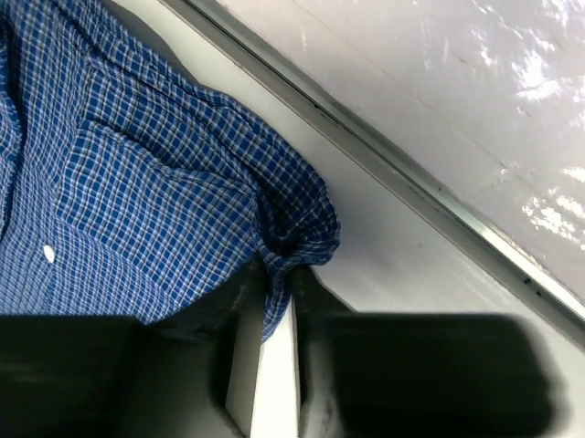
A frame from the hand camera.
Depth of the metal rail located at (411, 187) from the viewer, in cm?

Roughly 13cm

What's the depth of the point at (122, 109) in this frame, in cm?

Roughly 16cm

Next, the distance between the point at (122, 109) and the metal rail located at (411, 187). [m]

Roughly 0.13m

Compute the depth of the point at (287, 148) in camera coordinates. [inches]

Roughly 6in

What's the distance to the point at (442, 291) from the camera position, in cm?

Roughly 14cm

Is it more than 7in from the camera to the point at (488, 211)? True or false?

False

